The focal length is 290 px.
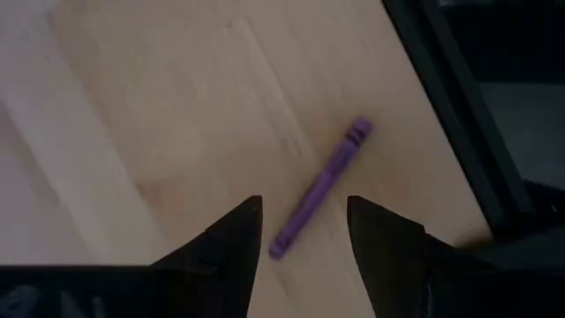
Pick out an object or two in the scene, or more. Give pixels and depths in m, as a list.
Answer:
- lone purple crayon (320, 187): 0.138 m

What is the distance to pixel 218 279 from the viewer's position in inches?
2.15

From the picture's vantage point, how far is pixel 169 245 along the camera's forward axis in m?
0.156

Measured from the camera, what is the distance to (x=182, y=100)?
144 mm

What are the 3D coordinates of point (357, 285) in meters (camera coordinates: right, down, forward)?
(0.037, 0.063, 0.145)

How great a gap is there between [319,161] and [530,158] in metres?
0.097

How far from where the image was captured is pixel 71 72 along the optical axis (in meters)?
0.150

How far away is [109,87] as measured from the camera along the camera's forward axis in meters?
0.148

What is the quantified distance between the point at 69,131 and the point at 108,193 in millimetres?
40

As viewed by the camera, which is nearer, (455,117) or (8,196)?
(455,117)

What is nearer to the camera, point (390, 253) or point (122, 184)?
point (390, 253)

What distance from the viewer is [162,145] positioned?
0.149m

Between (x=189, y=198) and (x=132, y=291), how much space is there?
4.76 inches

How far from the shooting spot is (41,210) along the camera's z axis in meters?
0.163

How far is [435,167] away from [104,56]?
0.174m

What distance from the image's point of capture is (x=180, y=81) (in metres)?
0.143

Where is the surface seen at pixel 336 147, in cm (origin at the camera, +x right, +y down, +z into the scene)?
(2.5, -0.7, 13.8)

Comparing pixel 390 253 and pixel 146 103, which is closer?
pixel 390 253
